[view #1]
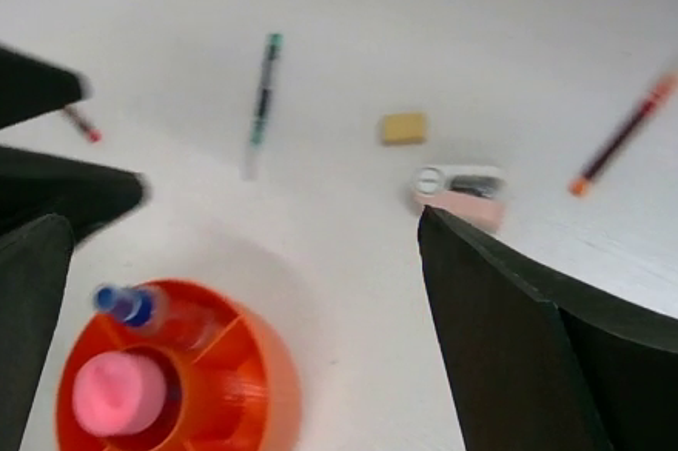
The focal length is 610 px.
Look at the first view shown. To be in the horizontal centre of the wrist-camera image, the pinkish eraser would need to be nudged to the right.
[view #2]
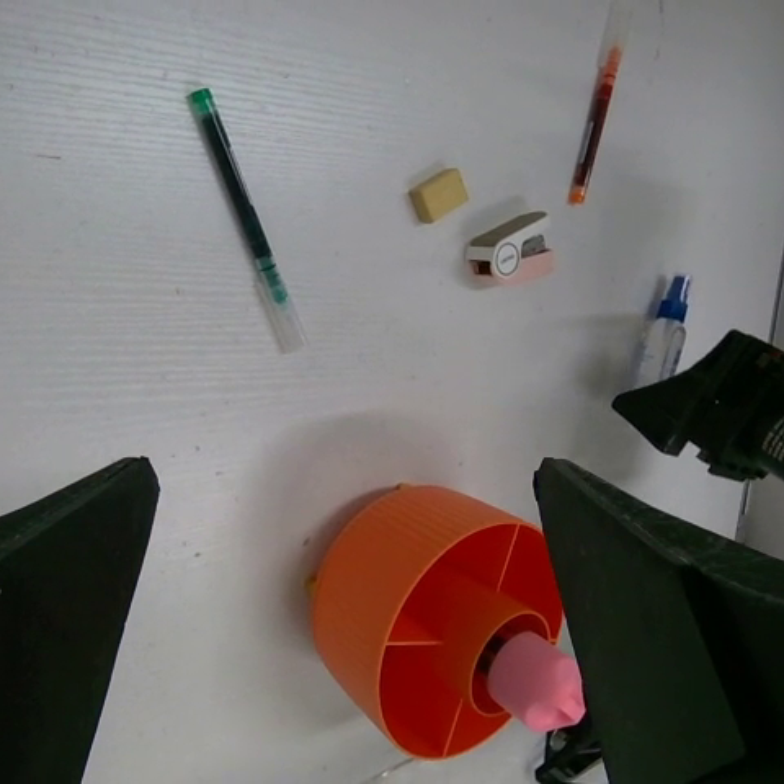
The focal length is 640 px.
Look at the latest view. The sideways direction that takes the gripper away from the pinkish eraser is left.
